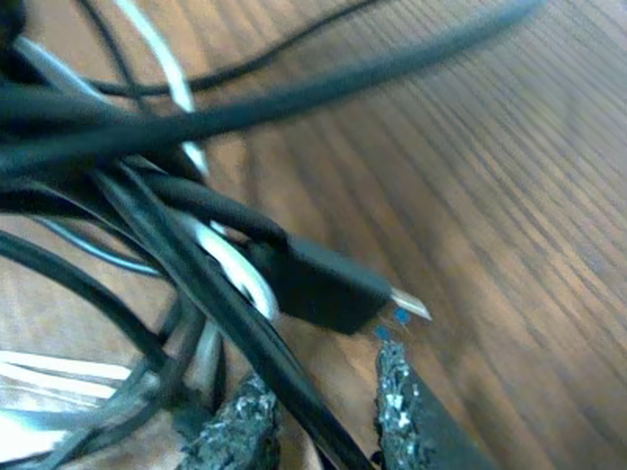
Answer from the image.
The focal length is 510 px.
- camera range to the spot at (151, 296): 16.3 centimeters
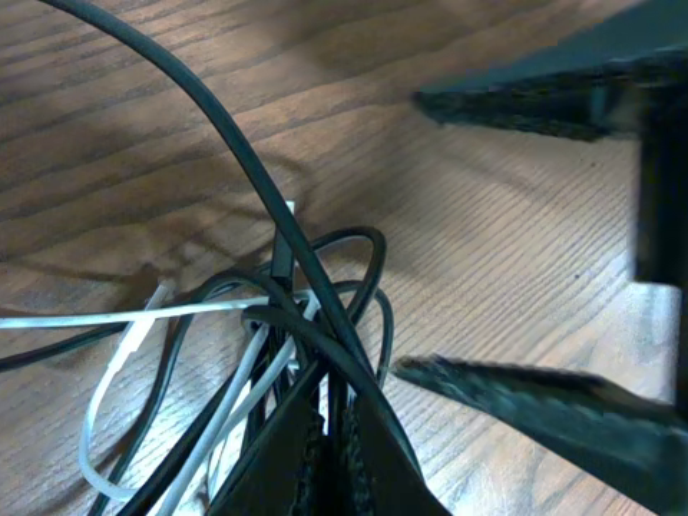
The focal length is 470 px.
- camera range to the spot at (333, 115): 22.2 centimeters
